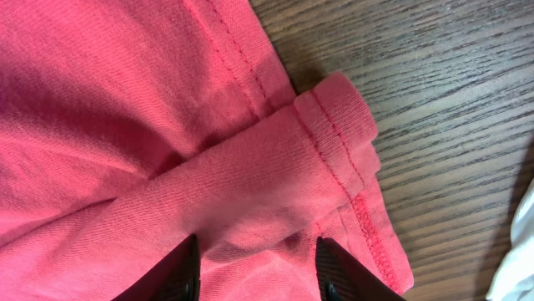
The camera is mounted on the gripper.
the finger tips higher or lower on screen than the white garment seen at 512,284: Higher.
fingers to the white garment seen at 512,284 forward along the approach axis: 24 millimetres.
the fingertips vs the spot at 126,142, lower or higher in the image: Lower.
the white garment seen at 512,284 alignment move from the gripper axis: 125 millimetres right, then 47 millimetres down.
